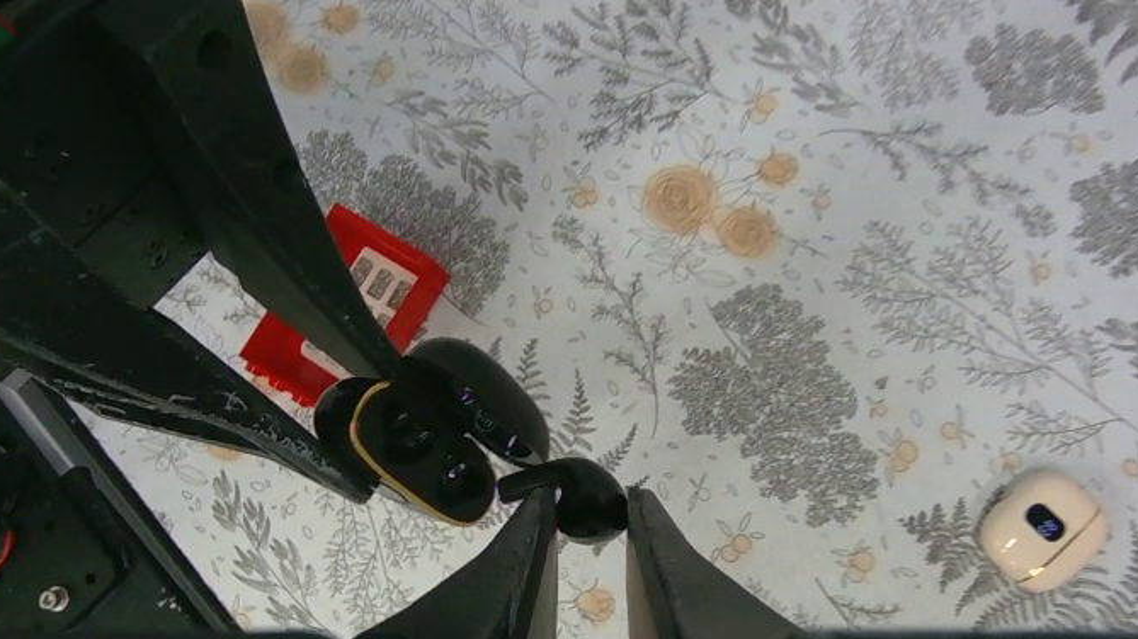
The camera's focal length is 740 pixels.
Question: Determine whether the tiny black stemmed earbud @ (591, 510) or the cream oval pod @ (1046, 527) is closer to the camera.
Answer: tiny black stemmed earbud

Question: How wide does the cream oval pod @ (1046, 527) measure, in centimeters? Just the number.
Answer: 5.3

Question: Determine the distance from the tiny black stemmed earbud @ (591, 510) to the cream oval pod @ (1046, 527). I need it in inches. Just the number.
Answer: 11.4

